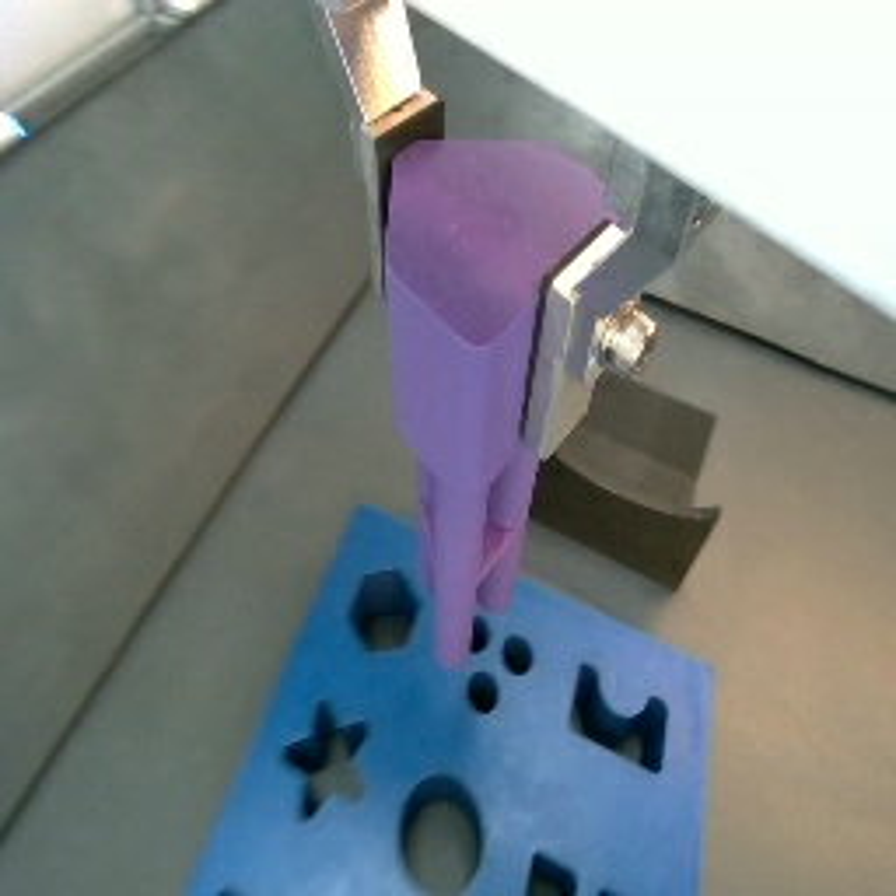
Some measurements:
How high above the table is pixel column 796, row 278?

Its height is 42 mm.

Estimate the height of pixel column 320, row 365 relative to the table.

Its height is 0 mm.

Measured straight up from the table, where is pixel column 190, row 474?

It's 25 mm up.

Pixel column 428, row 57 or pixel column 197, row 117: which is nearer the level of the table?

It's pixel column 428, row 57.

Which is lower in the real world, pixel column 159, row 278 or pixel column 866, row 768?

Pixel column 866, row 768 is lower.

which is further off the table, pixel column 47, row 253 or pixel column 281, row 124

Pixel column 47, row 253 is higher.

